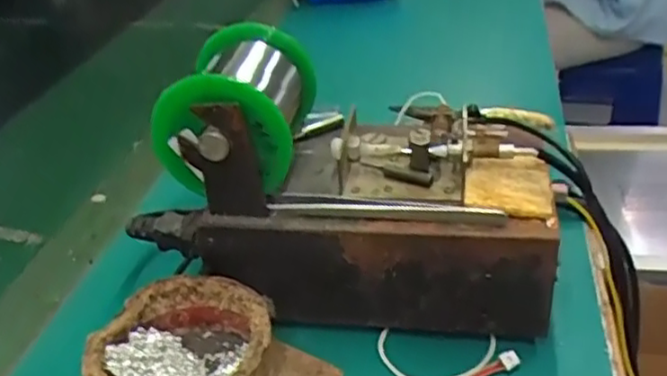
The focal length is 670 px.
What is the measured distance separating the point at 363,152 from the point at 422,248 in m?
0.068

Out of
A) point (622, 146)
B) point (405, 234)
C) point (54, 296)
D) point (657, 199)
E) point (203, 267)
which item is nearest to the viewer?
point (405, 234)

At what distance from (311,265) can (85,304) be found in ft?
0.562

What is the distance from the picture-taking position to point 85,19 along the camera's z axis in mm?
1247

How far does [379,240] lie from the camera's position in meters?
0.328

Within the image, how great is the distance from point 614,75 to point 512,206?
5.246 ft

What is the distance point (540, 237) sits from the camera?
31.3cm

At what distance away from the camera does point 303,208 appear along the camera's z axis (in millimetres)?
341

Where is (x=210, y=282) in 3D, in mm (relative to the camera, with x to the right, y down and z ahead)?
(-62, 48, 342)

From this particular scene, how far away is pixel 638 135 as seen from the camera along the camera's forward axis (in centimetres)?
122.7

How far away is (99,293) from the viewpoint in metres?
0.434

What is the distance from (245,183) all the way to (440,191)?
9.9 centimetres

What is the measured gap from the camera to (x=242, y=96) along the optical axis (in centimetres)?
31.0

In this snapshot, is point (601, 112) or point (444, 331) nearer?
point (444, 331)

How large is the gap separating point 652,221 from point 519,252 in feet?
2.927

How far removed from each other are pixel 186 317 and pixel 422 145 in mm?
155

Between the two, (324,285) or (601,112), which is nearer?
(324,285)

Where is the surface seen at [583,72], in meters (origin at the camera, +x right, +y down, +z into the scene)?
(0.629, -0.290, 1.691)

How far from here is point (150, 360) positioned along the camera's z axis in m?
0.332

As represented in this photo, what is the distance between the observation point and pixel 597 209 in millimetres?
381

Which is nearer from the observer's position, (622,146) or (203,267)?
(203,267)

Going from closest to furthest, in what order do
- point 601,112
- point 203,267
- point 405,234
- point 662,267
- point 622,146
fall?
point 405,234
point 203,267
point 662,267
point 622,146
point 601,112

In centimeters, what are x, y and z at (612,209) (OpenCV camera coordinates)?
(51.7, 3.9, 124.6)
